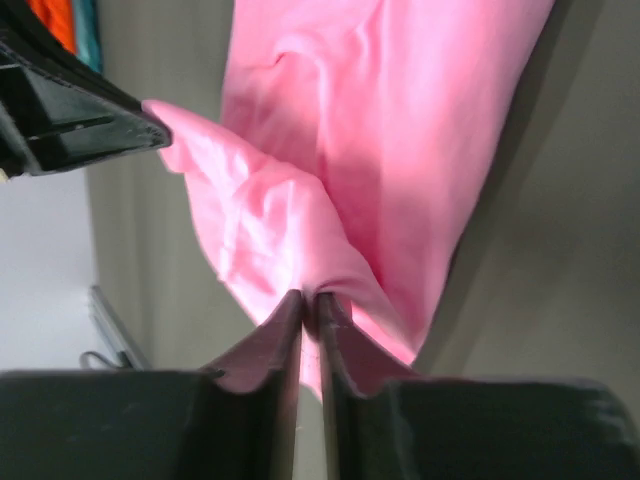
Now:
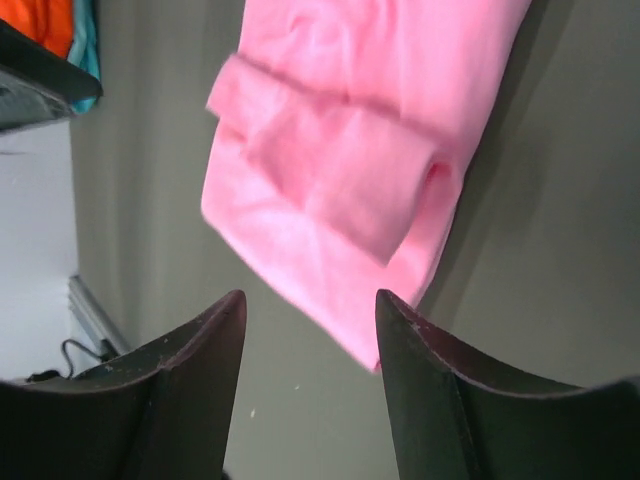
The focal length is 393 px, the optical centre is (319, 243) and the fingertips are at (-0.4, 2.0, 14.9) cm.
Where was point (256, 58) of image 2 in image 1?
[243, 90]
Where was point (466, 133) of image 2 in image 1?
[454, 204]
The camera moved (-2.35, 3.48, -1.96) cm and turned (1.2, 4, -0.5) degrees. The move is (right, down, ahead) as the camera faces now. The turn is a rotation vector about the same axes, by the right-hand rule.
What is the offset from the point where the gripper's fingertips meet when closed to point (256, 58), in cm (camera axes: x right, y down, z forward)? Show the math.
Same point in image 1: (243, 90)
Lens distortion: small
Without the rotation = (243, 90) rotated by (-1.2, -4, 0.5) degrees = (216, 96)
Disparity in x = 216 - 256 = -40 px
Pixels from centre = 216 - 319 = -103 px
Depth = (focal length * move right - pixels from centre * move ahead) / disparity = (393 * (-2.35) - (-103) * (-1.96)) / (-40) = (-923.55 - 201.88) / (-40) = -1125.43 / (-40) = 28.1 cm
Right of the camera = (x - centre x) * depth / focal length = (256 - 319) * 28.1 / 393 = -4.5 cm
Down from the camera = (y - centre y) * depth / focal length = (58 - 243) * 28.1 / 393 = -13.2 cm
Offset = (right, down, depth) - fingertips = (-4.5, -13.2, 28.1) - (-0.4, 2.0, 14.9) = (-4.1, -15.2, 13.2) cm
Would the fingertips close on that exact spot? no
